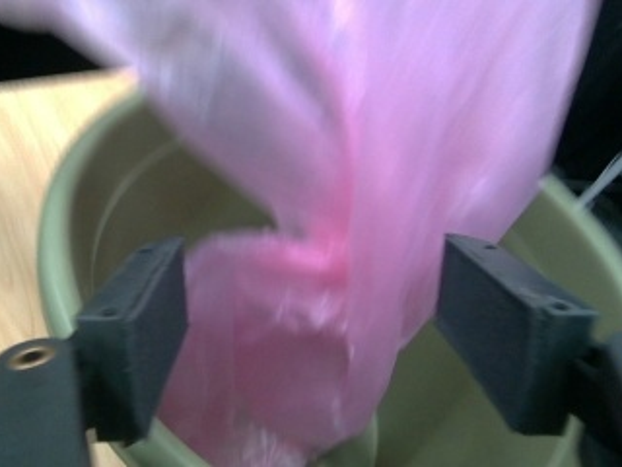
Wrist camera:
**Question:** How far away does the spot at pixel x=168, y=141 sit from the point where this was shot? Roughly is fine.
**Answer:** ~184mm

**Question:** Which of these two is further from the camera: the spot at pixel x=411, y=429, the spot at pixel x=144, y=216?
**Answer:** The spot at pixel x=411, y=429

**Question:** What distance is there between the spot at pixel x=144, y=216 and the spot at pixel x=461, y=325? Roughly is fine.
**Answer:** ~149mm

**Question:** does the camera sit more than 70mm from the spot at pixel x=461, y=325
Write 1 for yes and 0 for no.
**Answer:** 1

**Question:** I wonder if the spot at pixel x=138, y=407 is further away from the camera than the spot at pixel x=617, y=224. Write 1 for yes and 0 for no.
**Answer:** 0

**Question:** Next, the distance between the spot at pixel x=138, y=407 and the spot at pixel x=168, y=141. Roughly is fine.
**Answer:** ~143mm

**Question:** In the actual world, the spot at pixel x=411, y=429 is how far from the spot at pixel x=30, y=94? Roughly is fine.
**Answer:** ~502mm

